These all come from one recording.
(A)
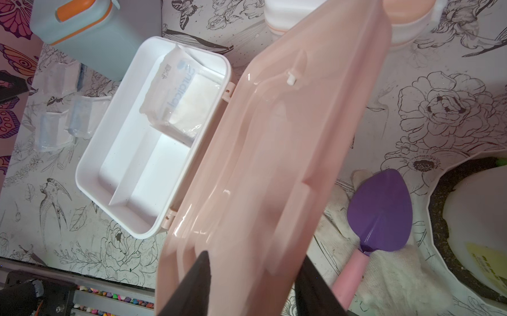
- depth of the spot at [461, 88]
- ~26.5 centimeters
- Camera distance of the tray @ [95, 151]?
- ~26.1 centimeters
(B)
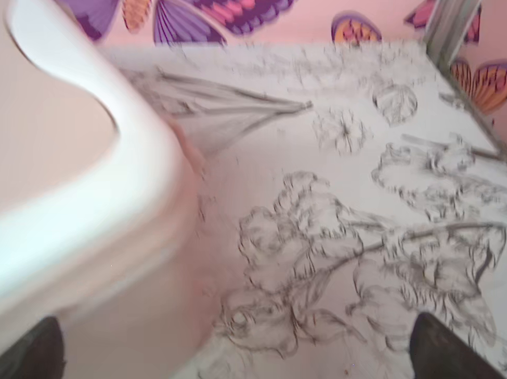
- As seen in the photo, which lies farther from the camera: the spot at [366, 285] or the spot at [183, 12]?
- The spot at [183, 12]
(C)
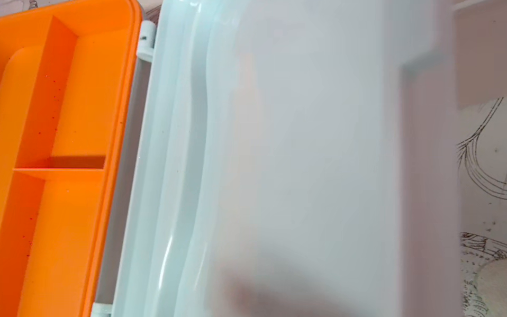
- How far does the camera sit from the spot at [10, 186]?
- ~20.8 centimeters
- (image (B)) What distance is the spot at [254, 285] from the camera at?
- ~25.0 centimeters
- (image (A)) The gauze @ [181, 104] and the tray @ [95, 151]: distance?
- ~13.7 centimeters
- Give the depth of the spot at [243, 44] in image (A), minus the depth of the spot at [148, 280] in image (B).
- 25.5 centimeters
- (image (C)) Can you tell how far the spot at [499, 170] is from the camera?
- ~24.7 centimeters
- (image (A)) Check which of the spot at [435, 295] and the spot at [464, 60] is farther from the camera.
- The spot at [464, 60]
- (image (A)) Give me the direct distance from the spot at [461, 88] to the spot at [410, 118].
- ~7.2 centimeters
